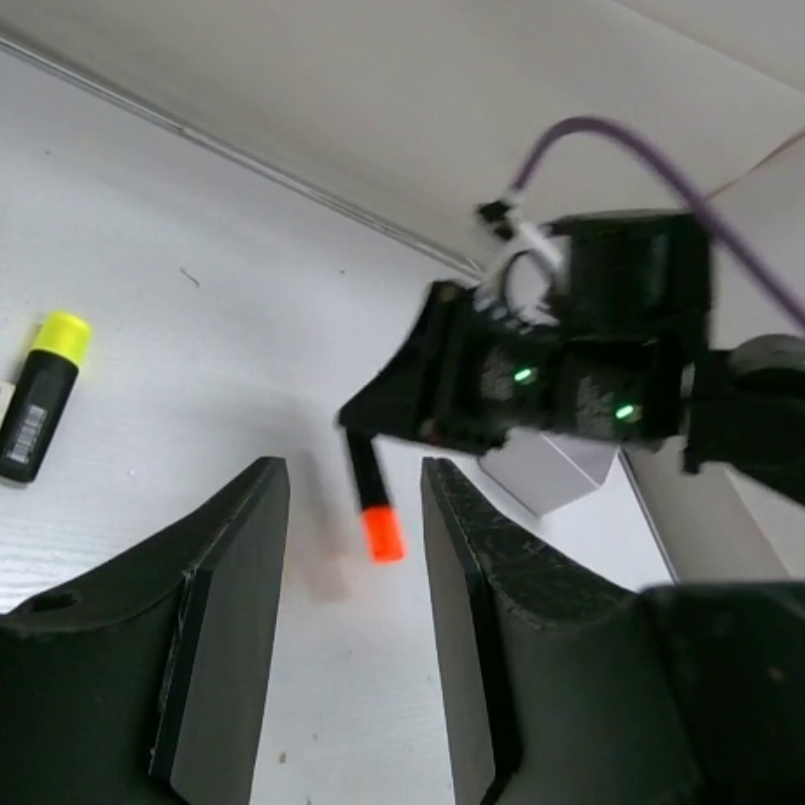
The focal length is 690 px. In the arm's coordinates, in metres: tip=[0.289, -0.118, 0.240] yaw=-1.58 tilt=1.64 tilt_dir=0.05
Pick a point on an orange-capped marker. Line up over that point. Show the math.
Orange-capped marker: at (380, 520)
Where the gripper would land: (1, 740)
Error right in the image ≈ 0.164 m
Error up in the image ≈ 0.153 m
Image right, in the arm's axes = (cos(yaw), sin(yaw)) = (cos(-1.58), sin(-1.58)) = (-0.009, -1.000)
Image up, in the arm's axes = (-sin(yaw), cos(yaw)) = (1.000, -0.009)
Move = error right · image right + error up · image up = 0.164 · (-0.009, -1.000) + 0.153 · (1.000, -0.009) = (0.152, -0.165) m
Goal = tip + move = (0.289, -0.118) + (0.152, -0.165) = (0.441, -0.283) m
Distance to move = √(0.152² + (-0.165)²) = 0.224 m
Already lined up (within 0.02 m)? 0.224 ≥ 0.02, so no
